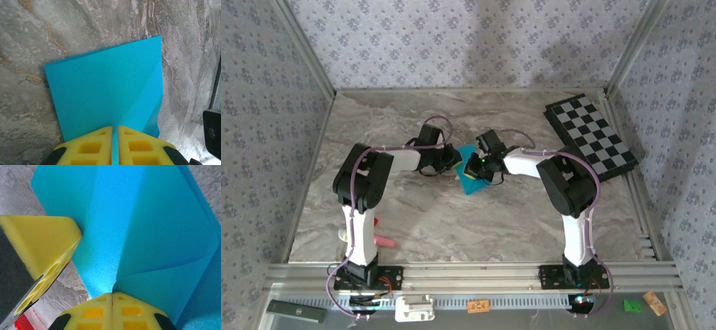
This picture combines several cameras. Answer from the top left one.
**What would it take, sideways and vertically, for the arm to point at the sheet near (103,93) in meters?**
0.006 m left; 0.032 m up.

